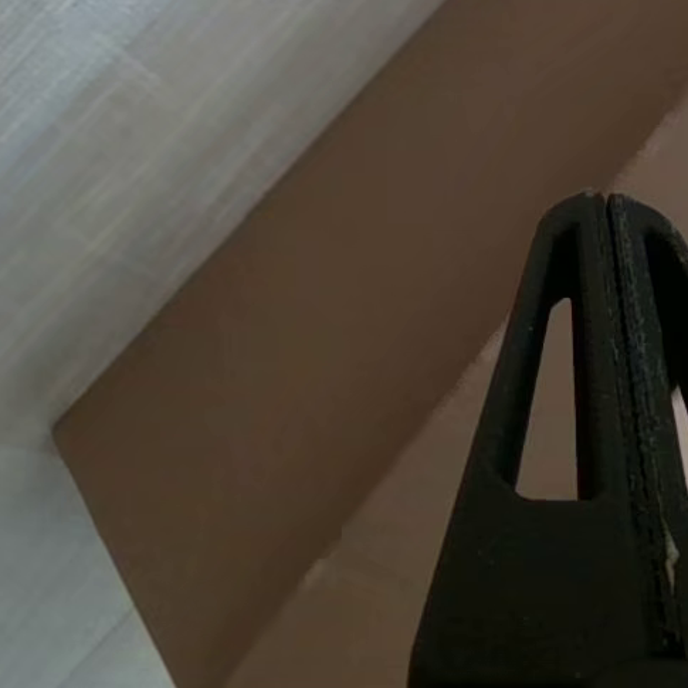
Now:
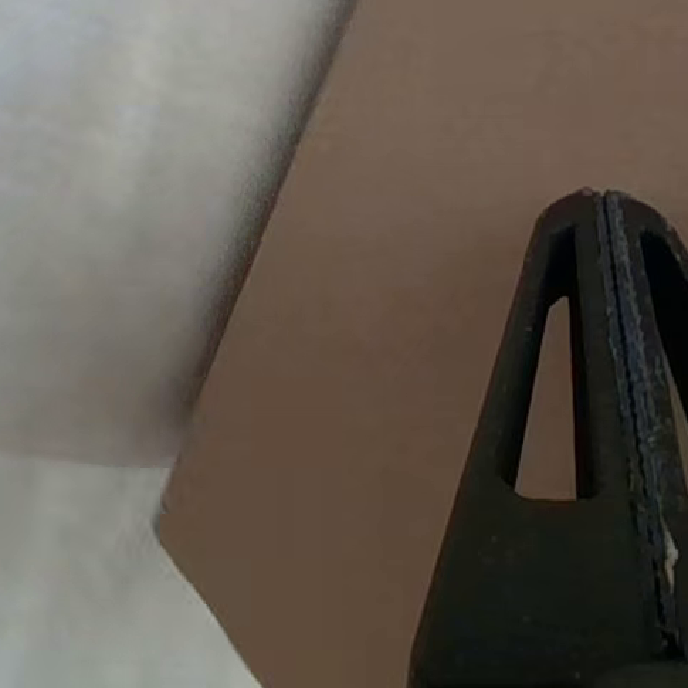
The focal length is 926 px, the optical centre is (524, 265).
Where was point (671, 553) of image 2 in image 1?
on the gripper
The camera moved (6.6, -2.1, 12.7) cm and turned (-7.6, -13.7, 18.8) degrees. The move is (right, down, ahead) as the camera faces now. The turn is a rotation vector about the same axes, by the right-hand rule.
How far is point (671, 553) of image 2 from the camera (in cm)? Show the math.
Same point in image 1: it moves with the camera, so can't triangulate
Depth by eye: about 7.4 cm
